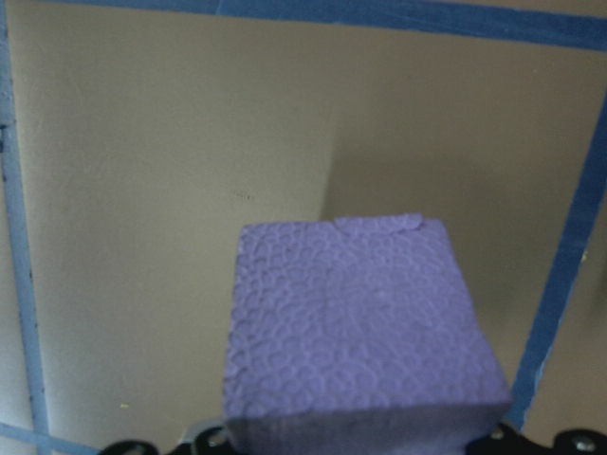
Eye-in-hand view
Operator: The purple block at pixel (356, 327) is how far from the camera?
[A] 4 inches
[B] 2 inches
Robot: A
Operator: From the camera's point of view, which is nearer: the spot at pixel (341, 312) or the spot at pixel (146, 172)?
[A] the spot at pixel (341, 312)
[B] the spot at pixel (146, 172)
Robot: A
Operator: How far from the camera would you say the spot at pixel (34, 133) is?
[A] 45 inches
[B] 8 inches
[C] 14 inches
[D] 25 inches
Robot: B
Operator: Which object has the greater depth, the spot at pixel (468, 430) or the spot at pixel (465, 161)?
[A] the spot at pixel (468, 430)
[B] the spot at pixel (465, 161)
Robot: B
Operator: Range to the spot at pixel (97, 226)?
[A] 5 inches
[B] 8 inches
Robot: B
